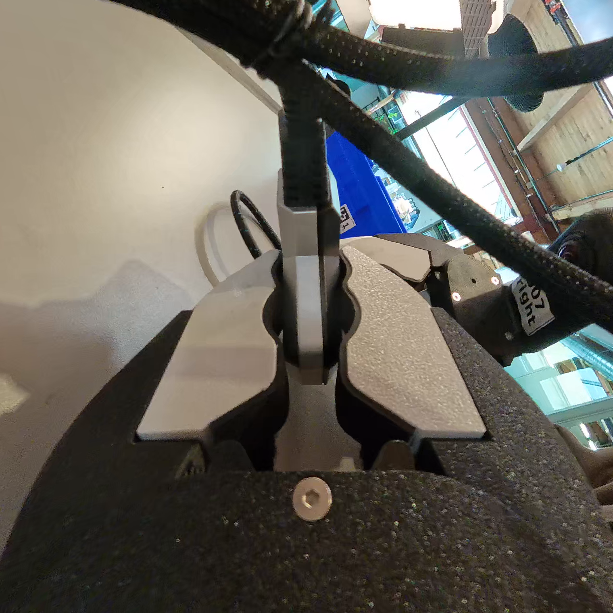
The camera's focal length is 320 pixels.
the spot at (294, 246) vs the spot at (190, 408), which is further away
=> spot at (294, 246)
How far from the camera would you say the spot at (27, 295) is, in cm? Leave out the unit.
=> 11.7
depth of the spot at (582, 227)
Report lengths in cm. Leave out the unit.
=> 15.6
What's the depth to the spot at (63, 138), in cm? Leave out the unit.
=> 15.3
